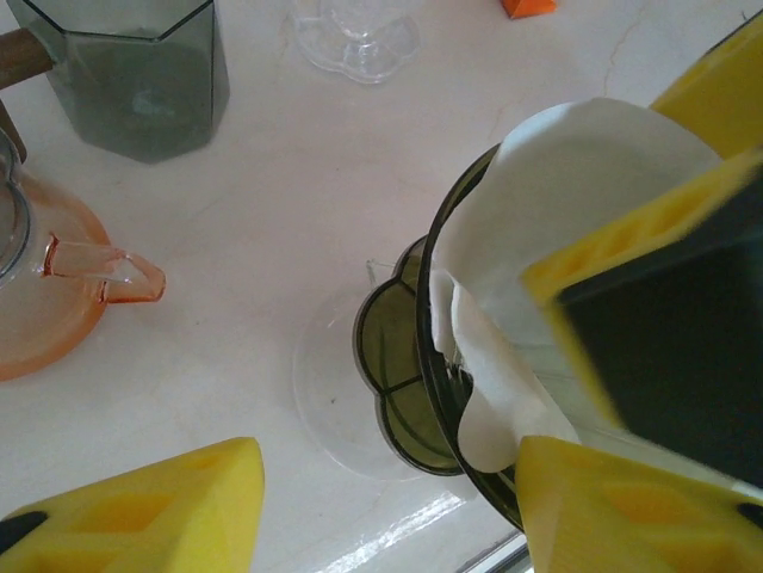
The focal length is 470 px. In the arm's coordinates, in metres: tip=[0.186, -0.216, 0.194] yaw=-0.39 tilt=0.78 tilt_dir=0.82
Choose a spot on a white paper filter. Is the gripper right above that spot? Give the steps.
White paper filter: pixel (560, 228)
Where the gripper would land: (282, 434)
Offset right in the picture ≈ 0.054 m
Offset up in the picture ≈ 0.059 m
Picture right, in the arm's axes = (cos(yaw), sin(yaw)) = (cos(-0.39), sin(-0.39)) = (0.925, -0.380)
Picture up, in the arm's axes = (-sin(yaw), cos(yaw)) = (0.380, 0.925)
Move = offset right · picture right + offset up · picture up = 0.054 · (0.925, -0.380) + 0.059 · (0.380, 0.925) = (0.072, 0.034) m
Goal = tip + move = (0.186, -0.216) + (0.072, 0.034) = (0.258, -0.182) m
Length of the move = √(0.072² + 0.034²) = 0.080 m
Lined up (within 0.02 m)? 0.080 ≥ 0.02, so no
